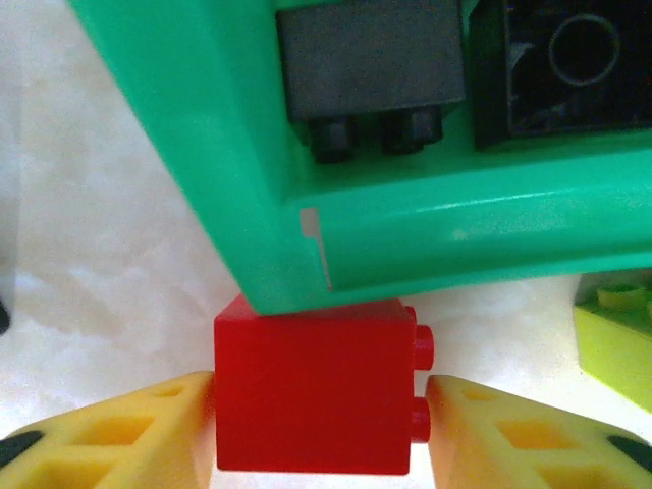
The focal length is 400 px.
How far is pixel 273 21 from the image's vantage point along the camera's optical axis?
6.7 centimetres

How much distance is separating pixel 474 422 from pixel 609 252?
0.123 ft

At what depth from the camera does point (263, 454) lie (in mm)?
81

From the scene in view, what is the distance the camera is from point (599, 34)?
76mm

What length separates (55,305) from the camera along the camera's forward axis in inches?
4.30

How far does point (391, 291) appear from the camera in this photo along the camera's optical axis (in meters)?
0.070

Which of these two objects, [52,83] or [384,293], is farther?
[52,83]

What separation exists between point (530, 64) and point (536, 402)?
6.6 cm

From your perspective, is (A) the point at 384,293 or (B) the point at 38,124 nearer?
(A) the point at 384,293

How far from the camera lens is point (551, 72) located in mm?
76

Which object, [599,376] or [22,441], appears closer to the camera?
[22,441]

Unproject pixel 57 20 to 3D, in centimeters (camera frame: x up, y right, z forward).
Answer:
(5.8, -6.7, 10.2)

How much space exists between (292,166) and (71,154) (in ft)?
0.233

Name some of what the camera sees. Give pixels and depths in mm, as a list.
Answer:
- red lego [311,388]: 80 mm

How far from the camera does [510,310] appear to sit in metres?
0.106

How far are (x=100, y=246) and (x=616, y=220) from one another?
0.115m

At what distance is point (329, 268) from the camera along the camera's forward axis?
66mm

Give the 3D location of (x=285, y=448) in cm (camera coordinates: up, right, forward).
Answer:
(-4.1, -0.7, 8.1)
